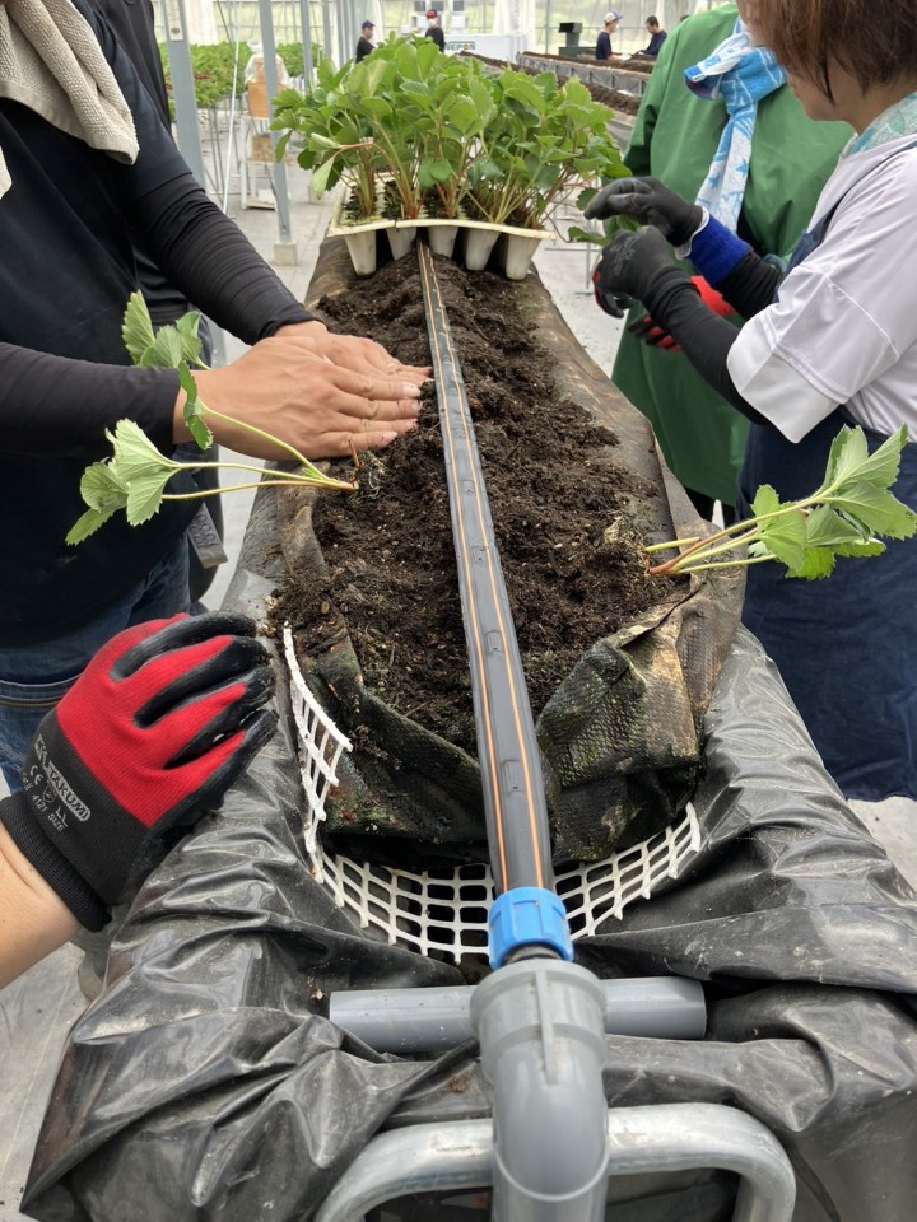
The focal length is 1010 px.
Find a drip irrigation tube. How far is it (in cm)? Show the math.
Position in the image: (489, 656)
Edge pixels: (423, 248), (535, 941)
Span in pixels = √((535 - 423)² + (941 - 248)²) = 702 px
Physical span ≈ 46.7 cm
Depth = focal length × physical span / span in pixels = 1010 × 46.7 / 702 = 67.2 cm
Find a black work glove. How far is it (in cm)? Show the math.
Position in the image: (647, 208)
Edge pixels: (594, 196), (702, 222)
Span in pixels = √((702 - 594)² + (222 - 196)²) = 111 px
Physical span ≈ 14.3 cm
Depth = focal length × physical span / span in pixels = 1010 × 14.3 / 111 = 130.1 cm
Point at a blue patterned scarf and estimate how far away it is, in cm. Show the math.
Position in the image: (741, 102)
Edge pixels: (724, 224), (741, 21)
Span in pixels = √((741 - 724)² + (224 - 21)²) = 204 px
Physical span ≈ 26.5 cm
Depth = focal length × physical span / span in pixels = 1010 × 26.5 / 204 = 131.2 cm
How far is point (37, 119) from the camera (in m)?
0.882
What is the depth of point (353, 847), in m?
0.763
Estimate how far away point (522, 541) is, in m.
0.951
